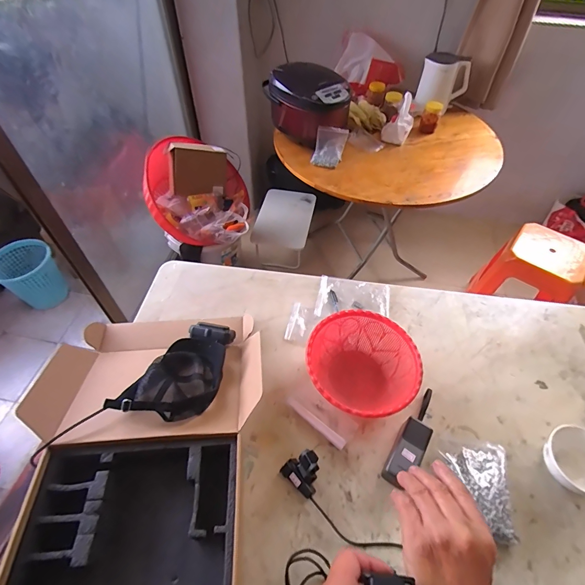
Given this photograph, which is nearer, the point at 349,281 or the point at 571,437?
the point at 571,437

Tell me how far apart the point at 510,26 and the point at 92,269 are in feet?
6.25

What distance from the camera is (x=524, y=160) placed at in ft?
5.83

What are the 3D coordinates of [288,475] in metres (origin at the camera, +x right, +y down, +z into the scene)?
(-0.008, 0.357, 0.677)

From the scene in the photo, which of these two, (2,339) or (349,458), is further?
(2,339)

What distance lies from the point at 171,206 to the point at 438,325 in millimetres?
1191

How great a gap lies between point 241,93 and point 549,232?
1571 mm

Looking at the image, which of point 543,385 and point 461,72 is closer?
point 543,385

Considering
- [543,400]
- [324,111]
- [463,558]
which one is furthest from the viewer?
[324,111]

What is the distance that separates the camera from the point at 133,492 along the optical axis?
0.64 meters

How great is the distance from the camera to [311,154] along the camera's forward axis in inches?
54.37

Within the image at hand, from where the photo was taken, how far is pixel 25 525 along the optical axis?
0.56m

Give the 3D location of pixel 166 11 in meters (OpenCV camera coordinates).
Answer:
(-0.479, -1.069, 1.323)

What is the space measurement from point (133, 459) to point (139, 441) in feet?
0.12

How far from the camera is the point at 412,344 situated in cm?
80.3

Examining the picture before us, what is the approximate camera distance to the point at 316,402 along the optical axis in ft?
2.61

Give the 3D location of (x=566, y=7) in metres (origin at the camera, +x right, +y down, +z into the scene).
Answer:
(1.140, -1.184, 1.444)

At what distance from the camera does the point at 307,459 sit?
65.3 centimetres

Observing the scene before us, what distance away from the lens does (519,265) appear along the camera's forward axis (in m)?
1.45

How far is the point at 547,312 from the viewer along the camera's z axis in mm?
985

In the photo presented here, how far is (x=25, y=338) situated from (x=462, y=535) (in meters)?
1.83

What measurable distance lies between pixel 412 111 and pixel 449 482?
159.2cm

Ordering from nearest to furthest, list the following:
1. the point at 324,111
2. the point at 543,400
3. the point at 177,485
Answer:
1. the point at 177,485
2. the point at 543,400
3. the point at 324,111
